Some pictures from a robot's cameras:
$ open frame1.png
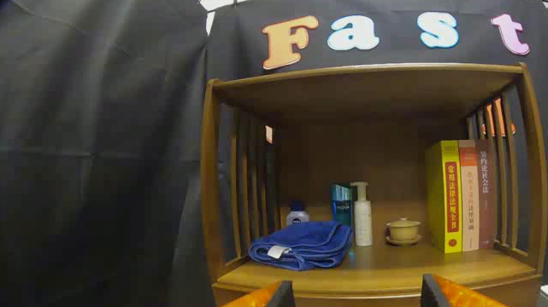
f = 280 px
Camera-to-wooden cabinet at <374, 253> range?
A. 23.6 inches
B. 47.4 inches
A.
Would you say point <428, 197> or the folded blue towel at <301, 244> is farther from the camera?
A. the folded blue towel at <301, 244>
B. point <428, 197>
B.
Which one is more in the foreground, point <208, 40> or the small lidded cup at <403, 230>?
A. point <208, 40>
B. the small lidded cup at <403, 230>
B.
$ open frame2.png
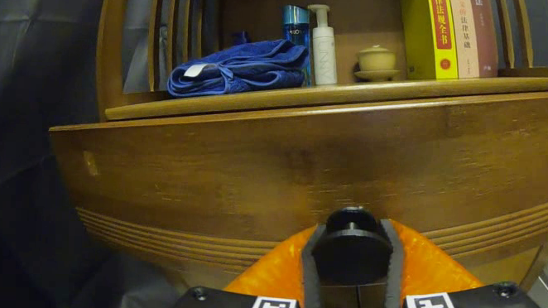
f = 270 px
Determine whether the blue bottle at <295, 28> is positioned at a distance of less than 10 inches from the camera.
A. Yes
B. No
B.
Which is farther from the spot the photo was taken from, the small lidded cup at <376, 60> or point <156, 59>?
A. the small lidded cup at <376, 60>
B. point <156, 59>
A.
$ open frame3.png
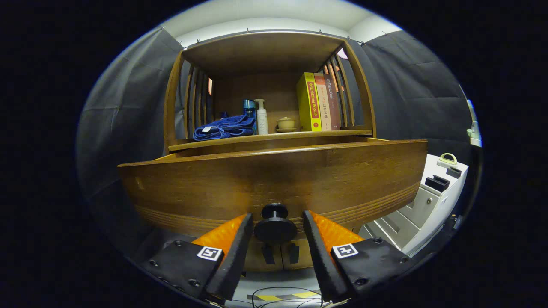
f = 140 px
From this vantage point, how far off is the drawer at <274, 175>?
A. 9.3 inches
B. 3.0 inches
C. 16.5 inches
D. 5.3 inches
D.
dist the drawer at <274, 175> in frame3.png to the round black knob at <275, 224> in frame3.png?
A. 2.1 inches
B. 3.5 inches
A.
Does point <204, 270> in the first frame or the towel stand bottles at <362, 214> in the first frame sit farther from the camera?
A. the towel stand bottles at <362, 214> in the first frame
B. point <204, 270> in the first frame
B.
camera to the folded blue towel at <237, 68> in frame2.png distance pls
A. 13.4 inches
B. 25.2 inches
A.
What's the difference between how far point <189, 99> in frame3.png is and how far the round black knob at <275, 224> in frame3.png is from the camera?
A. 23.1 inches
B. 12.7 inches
B.
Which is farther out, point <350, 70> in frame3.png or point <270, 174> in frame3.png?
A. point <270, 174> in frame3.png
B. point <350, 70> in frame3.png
B.
